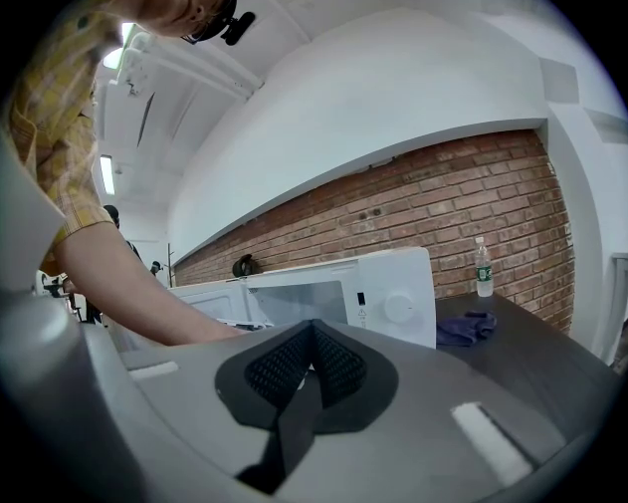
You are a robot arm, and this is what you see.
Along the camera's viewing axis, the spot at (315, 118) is sixty-nine centimetres out.
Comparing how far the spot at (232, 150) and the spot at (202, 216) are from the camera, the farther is the spot at (202, 216).
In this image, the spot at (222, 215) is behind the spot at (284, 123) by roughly thirty-nine centimetres.
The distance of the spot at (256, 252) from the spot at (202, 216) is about ninety-seven centimetres.
